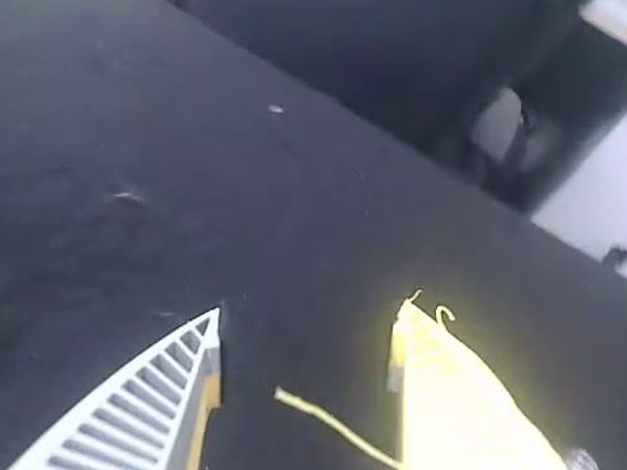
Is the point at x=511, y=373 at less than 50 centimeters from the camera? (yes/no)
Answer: yes
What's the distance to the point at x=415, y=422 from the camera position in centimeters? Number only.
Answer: 9.8
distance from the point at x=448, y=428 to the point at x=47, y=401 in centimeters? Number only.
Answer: 17.1
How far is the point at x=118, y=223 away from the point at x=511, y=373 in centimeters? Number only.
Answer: 22.6
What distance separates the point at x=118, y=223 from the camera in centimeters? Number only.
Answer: 29.3
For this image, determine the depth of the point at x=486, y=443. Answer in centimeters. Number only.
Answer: 9.2
